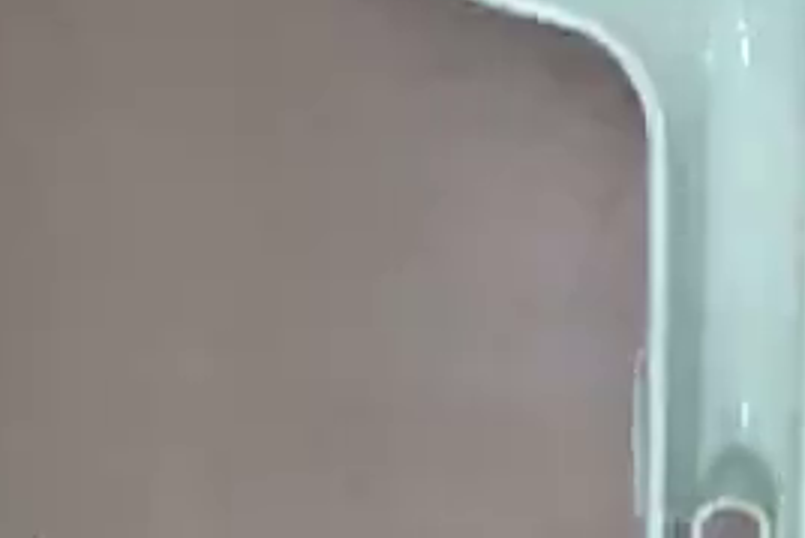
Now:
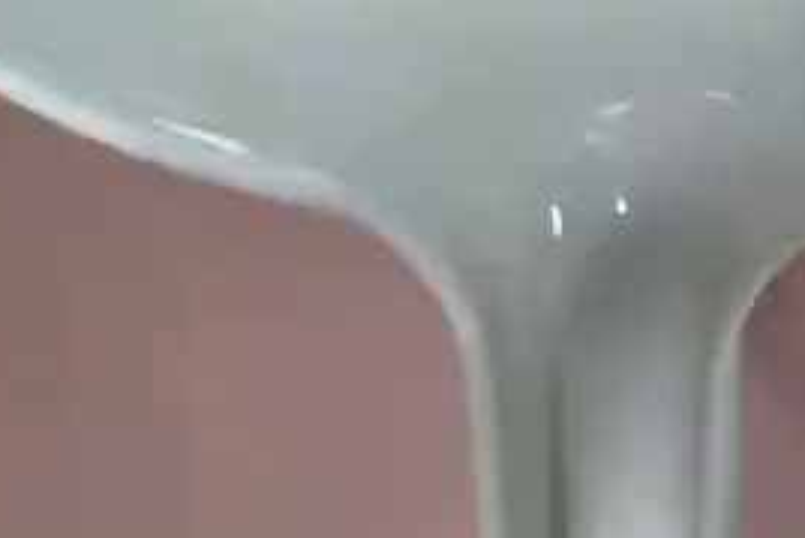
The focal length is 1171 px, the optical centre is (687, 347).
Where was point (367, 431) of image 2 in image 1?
out of view
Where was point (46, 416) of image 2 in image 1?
out of view
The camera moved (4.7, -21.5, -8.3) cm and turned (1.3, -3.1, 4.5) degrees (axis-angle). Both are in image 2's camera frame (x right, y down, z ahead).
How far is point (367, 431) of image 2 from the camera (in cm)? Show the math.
Same point in image 1: out of view, so can't triangulate
Estimated depth ≈ 25.5 cm
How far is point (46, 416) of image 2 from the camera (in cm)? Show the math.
Same point in image 1: out of view, so can't triangulate
Estimated depth ≈ 26.2 cm
